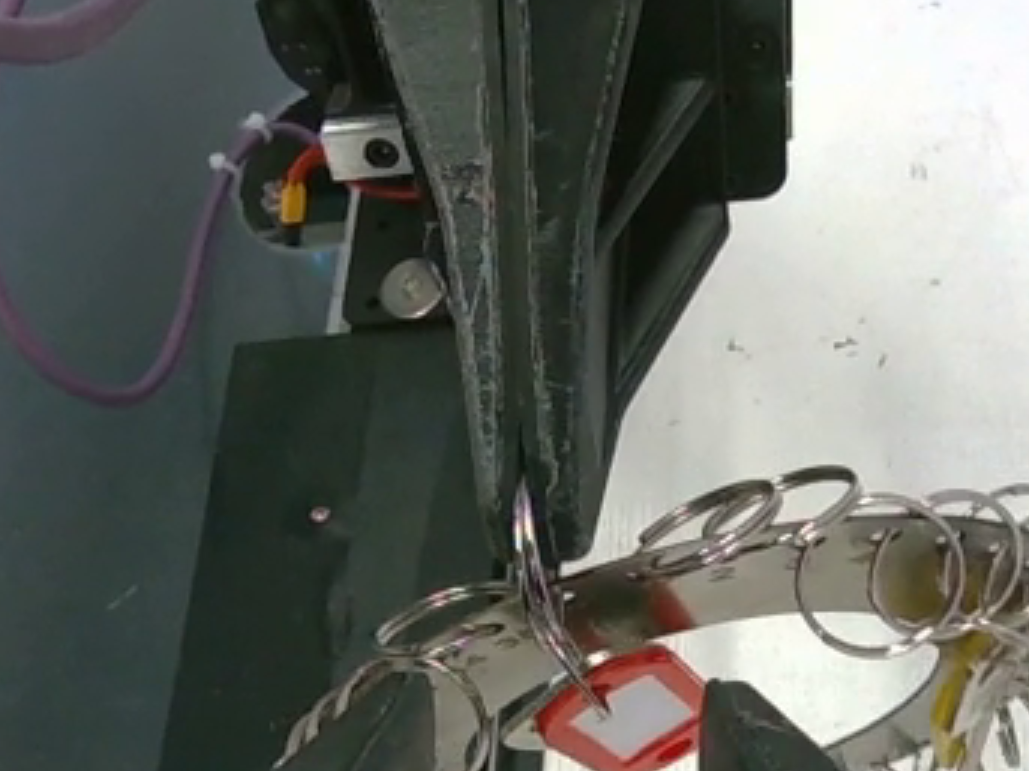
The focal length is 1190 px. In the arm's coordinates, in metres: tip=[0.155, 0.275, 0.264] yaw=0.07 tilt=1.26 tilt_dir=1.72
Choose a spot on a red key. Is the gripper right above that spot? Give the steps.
Red key: pixel (649, 691)
Going straight down, the gripper lands at: (612, 755)
Gap right in the image ≈ 0.007 m
Gap up in the image ≈ 0.008 m
Image right, in the arm's axes = (cos(yaw), sin(yaw)) = (cos(0.07), sin(0.07)) = (0.998, 0.070)
Image up, in the arm's axes = (-sin(yaw), cos(yaw)) = (-0.070, 0.998)
Move = gap right * image right + gap up * image up = 0.007 * (0.998, 0.070) + 0.008 * (-0.070, 0.998) = (0.006, 0.008) m
Goal = tip + move = (0.155, 0.275) + (0.006, 0.008) = (0.161, 0.283) m
Distance to move = sqrt(0.006^2 + 0.008^2) = 0.010 m
Lined up (within 0.02 m)? 0.010 < 0.02, so yes
